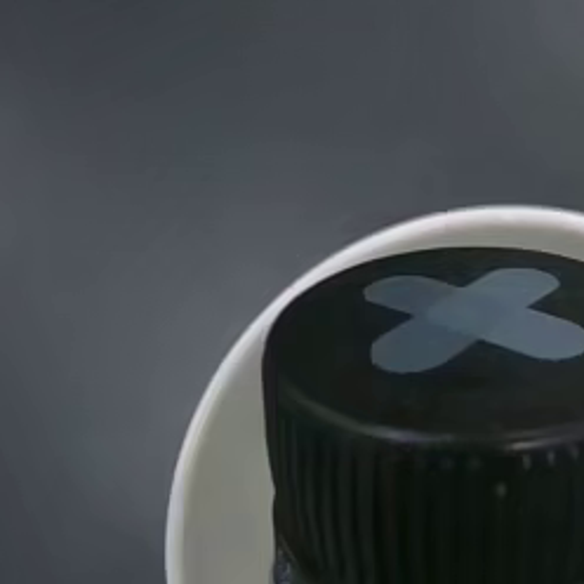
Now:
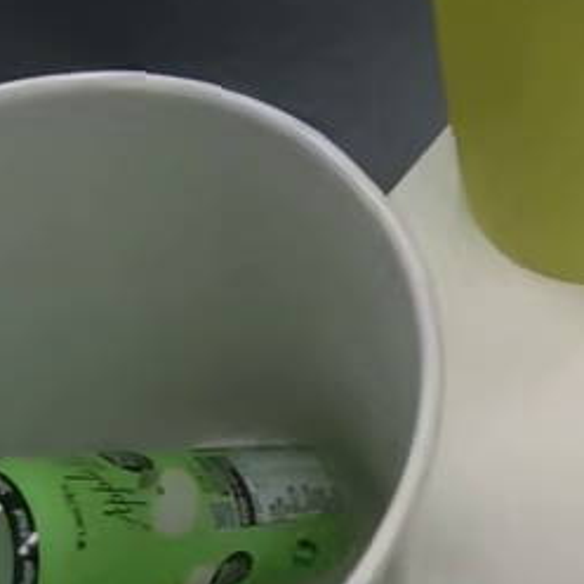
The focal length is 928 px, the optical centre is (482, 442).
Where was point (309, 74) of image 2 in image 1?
out of view
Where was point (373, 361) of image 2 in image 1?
out of view
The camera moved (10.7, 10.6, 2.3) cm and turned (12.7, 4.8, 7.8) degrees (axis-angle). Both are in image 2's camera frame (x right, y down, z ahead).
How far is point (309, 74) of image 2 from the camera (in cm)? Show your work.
Match in image 1: out of view, so can't triangulate
Depth by eye ≈ 154.6 cm
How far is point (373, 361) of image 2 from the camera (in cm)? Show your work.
Match in image 1: out of view, so can't triangulate
Depth by eye ≈ 33.1 cm
